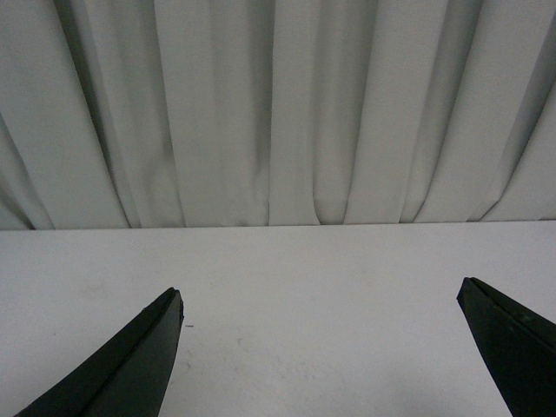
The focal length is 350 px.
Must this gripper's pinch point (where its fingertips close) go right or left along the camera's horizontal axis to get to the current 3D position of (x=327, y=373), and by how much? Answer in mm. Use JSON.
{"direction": "right", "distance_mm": 43}

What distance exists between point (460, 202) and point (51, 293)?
0.621 metres

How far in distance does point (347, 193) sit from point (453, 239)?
0.627 feet

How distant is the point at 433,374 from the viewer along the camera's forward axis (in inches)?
13.87

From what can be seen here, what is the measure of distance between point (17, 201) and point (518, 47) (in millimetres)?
745

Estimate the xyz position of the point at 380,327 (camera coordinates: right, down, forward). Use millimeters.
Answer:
(120, 136, 406)

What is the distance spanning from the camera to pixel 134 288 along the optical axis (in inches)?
18.38

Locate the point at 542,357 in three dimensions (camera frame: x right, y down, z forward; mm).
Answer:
(53, 29, 68)

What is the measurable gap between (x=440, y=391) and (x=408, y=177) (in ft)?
0.967

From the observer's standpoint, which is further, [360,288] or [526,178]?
[526,178]

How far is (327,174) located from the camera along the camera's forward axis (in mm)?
529

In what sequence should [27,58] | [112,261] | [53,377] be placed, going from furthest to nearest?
[112,261], [27,58], [53,377]

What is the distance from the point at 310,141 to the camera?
0.479m

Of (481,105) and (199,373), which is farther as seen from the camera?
(481,105)

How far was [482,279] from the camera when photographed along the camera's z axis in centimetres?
47.8

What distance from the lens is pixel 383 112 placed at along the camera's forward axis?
451mm

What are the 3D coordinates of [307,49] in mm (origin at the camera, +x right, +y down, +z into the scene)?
(35, -192, 404)

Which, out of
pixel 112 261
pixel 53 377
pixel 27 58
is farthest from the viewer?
pixel 112 261

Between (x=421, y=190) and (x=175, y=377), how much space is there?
1.432 feet

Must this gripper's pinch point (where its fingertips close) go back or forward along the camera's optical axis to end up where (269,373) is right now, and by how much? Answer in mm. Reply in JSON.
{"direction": "forward", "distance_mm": 255}

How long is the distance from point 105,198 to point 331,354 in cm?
41.3

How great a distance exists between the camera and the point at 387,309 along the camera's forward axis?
0.431 m

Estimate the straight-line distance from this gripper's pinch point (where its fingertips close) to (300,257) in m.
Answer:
0.426

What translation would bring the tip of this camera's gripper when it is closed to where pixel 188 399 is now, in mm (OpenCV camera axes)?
(-95, 158, 232)

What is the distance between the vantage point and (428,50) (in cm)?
40.8

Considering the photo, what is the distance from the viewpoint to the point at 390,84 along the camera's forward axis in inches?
16.94
